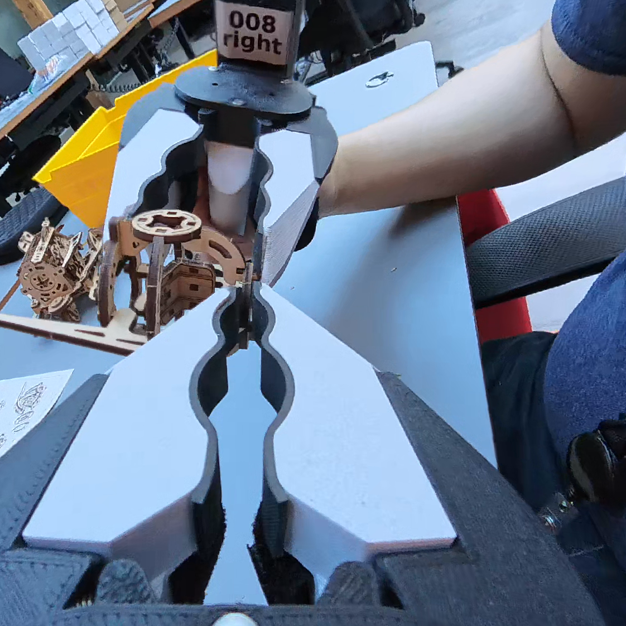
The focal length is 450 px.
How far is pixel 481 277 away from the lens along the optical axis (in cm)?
44.6

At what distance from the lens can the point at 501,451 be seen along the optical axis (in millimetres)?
343

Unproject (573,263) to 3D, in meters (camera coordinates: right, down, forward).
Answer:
(0.214, -0.040, 0.419)

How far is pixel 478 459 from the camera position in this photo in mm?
80

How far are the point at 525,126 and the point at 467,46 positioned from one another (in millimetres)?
2434

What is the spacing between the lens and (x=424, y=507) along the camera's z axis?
7.1 centimetres

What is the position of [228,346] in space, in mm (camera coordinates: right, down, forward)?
(-25, 10, 125)

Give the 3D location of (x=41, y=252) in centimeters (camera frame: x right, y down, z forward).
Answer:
(-28.7, -6.2, 43.6)

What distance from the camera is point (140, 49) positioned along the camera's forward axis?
12.655 ft

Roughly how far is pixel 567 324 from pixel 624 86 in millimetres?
157

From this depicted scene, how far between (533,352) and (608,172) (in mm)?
1284

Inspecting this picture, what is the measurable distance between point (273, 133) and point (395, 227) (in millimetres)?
182

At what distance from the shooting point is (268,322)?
0.12 metres

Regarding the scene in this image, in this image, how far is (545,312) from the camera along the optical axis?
1.21m

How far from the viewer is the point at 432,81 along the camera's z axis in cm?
53.2

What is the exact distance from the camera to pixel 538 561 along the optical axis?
65 mm
